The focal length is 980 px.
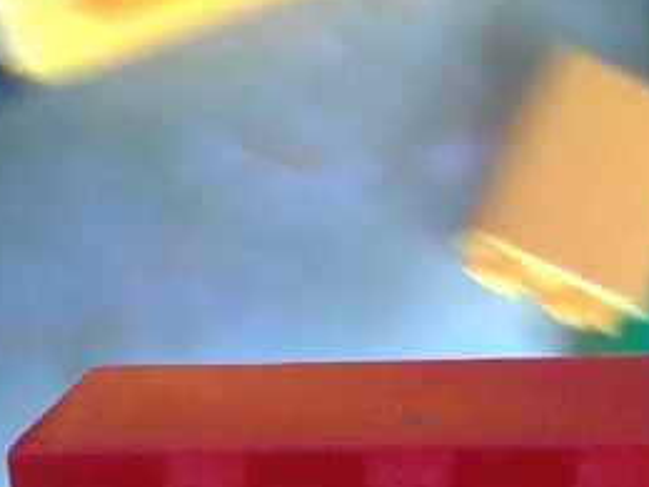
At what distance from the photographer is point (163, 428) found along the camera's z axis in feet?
0.251

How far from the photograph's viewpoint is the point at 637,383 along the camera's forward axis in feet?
0.256

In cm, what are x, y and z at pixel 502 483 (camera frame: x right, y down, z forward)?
(1.3, 1.7, 7.0)

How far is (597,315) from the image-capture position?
7.00 inches

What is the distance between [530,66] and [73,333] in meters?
0.108

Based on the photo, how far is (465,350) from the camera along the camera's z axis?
201 mm

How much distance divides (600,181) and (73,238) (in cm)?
10.3

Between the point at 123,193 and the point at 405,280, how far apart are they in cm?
6.0

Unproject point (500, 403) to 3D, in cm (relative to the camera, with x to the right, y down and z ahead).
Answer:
(1.4, 1.2, 7.6)

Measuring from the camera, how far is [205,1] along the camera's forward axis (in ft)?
0.558

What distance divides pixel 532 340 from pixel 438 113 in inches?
2.00

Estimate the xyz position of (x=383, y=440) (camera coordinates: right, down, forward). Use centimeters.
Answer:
(0.4, 1.4, 7.1)

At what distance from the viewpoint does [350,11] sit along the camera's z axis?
0.203 metres

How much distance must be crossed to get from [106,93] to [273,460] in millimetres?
143

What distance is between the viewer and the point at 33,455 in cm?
7.5

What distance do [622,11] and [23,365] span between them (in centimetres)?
14.3

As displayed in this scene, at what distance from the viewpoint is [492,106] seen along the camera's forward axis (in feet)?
0.666

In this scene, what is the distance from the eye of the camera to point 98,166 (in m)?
0.201
